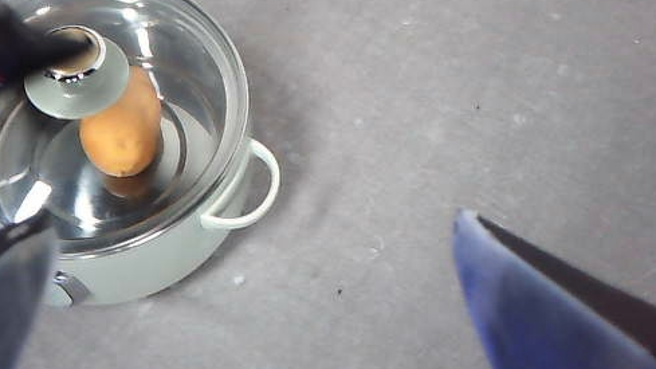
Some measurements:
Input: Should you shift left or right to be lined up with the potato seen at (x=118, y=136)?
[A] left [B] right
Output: [A] left
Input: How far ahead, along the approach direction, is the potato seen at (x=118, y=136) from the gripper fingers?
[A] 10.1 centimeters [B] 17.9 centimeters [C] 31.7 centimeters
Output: [C] 31.7 centimeters
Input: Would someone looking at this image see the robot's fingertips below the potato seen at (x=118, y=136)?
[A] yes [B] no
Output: [A] yes
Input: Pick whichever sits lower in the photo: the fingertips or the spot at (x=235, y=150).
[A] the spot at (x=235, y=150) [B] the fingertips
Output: [B] the fingertips
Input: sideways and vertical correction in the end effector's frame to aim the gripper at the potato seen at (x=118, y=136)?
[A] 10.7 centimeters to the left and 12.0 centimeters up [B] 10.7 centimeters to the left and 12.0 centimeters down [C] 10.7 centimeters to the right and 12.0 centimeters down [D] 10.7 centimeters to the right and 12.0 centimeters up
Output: [B] 10.7 centimeters to the left and 12.0 centimeters down
